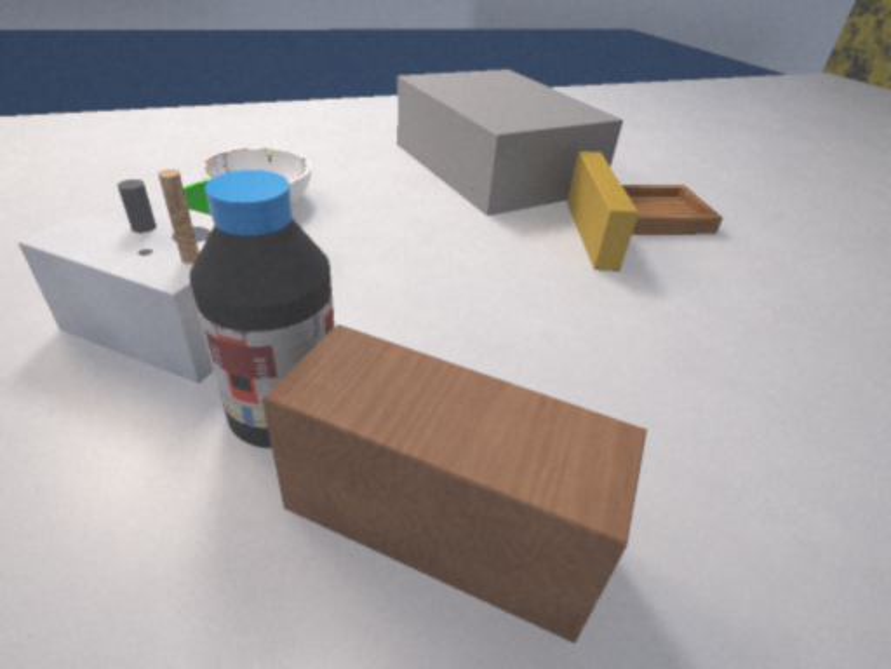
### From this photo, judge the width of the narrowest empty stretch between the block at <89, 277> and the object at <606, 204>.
Approximately 23.0 cm.

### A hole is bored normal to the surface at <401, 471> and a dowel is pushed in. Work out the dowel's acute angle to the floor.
Approximately 0 degrees.

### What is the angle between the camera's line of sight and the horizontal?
Approximately 39 degrees.

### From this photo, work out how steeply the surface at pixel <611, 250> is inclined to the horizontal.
Approximately 90 degrees.

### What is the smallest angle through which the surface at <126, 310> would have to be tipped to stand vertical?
Approximately 0 degrees.

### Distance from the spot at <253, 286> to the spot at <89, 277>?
Approximately 12.3 cm.

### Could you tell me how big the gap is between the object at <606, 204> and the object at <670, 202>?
Approximately 1.7 cm.

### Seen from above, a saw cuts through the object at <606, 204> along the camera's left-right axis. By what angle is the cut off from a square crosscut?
Approximately 3 degrees.

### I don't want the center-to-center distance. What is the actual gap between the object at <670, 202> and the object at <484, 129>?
Approximately 1.0 cm.

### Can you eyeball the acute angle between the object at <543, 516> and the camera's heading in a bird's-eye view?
Approximately 70 degrees.

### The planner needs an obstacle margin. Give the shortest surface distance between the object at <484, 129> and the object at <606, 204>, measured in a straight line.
Approximately 0.5 cm.

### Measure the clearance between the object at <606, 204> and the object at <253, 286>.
Approximately 22.1 cm.

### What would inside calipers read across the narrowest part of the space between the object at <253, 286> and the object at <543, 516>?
Approximately 0.8 cm.

